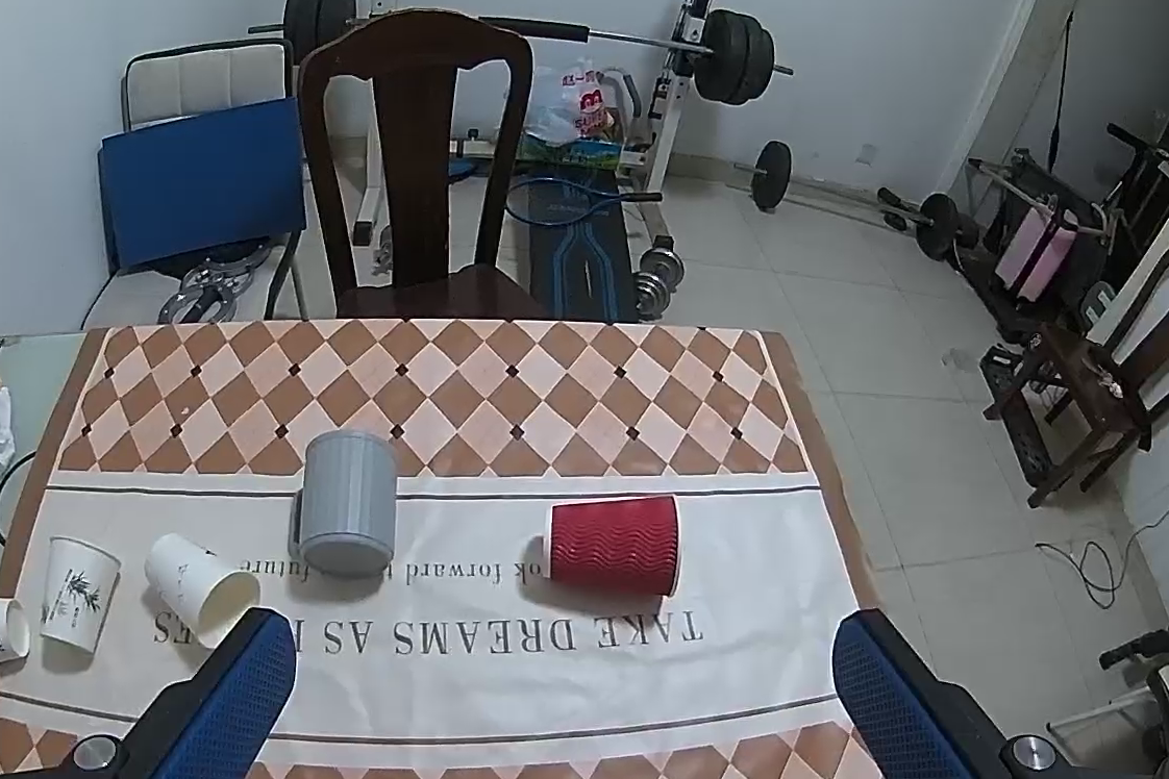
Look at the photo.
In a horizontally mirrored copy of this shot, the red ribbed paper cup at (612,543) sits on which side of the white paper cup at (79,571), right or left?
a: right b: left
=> b
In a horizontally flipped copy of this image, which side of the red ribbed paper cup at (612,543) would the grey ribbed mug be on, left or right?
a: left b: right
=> b
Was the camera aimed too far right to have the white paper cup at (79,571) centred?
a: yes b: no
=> a
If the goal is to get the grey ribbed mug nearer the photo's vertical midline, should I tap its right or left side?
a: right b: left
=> b
